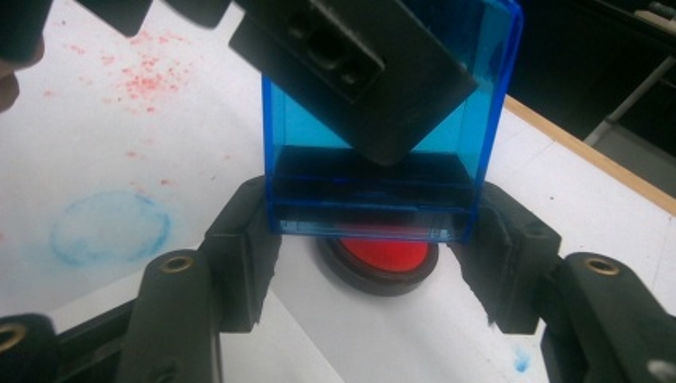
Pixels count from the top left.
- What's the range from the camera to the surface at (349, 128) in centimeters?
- 6.1 centimeters
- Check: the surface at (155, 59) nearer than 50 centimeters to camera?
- Yes
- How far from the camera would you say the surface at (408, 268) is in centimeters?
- 17.7 centimeters
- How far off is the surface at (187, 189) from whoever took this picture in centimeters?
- 19.2 centimeters
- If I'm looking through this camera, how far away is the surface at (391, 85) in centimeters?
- 6.3 centimeters
